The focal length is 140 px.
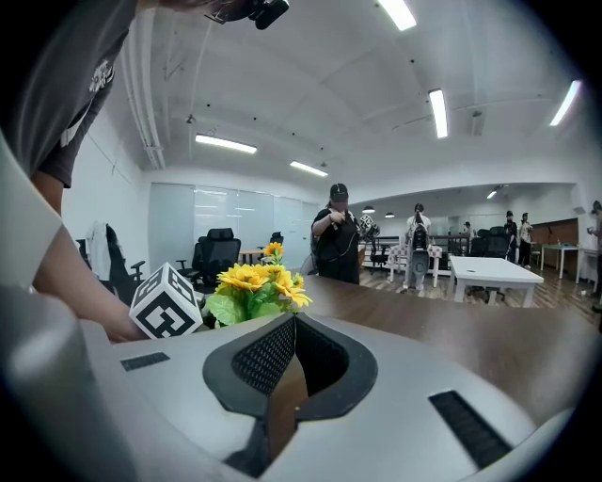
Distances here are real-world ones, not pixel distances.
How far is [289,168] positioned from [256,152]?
4.665ft

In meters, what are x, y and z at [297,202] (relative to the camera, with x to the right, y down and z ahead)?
(-0.098, -1.449, 5.472)

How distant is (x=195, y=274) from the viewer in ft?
8.190

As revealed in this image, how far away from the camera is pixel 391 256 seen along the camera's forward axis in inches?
124.47

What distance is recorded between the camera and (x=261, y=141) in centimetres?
364.0

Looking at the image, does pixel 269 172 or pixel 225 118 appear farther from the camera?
pixel 269 172

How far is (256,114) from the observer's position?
272.4 cm

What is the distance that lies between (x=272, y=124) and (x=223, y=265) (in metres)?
3.666

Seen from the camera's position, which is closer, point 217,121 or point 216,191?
point 217,121

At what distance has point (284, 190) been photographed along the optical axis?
16.709ft

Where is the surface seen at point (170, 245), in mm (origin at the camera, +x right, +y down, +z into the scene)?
(-3264, 140, 2847)

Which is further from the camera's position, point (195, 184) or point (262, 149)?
point (262, 149)

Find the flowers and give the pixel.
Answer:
(254, 281)

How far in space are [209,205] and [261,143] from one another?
94.08 inches

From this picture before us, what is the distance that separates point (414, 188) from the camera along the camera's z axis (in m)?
3.470

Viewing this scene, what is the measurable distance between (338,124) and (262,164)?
2699mm

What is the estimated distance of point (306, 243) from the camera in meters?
5.662

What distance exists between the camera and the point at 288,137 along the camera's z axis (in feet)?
12.118
